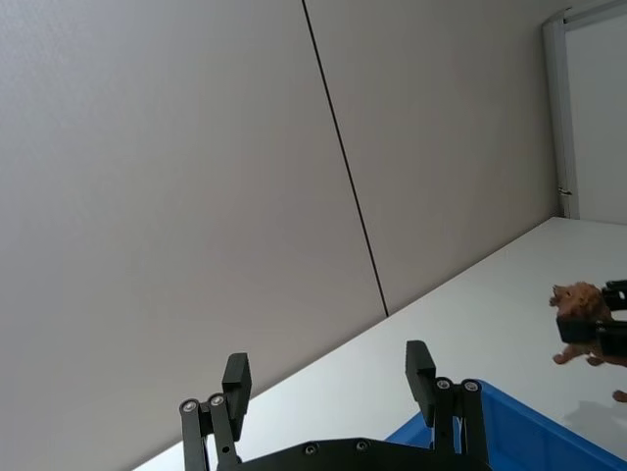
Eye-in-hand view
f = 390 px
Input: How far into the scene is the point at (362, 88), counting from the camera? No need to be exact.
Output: 53cm
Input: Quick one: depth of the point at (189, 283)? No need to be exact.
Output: 46cm
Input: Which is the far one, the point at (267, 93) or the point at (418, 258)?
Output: the point at (418, 258)
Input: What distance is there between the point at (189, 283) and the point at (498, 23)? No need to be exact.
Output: 61cm
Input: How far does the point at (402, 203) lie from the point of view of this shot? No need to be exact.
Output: 59cm
